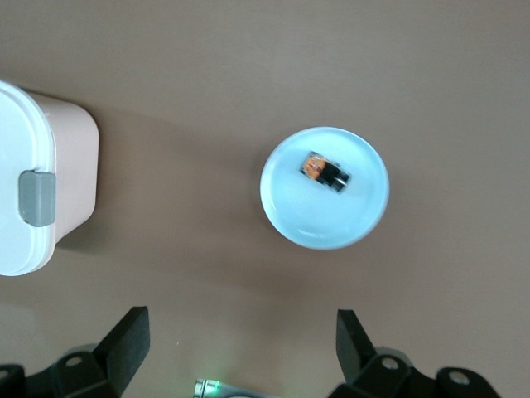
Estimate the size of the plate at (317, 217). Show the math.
Physical size ~ 18.9 cm
Edge pixels: (260, 188), (388, 188)
Size in the image = 388 - 260 = 128 px
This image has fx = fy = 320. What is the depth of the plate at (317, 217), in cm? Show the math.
Distance from the camera = focal length * physical size / size in the image = 320 * 18.9 / 128 = 47.2 cm
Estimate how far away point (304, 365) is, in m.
0.589
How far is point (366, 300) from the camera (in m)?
0.537
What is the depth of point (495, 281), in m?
0.505
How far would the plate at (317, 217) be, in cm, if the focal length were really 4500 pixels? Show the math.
Distance from the camera = focal length * physical size / size in the image = 4500 * 18.9 / 128 = 664.5 cm
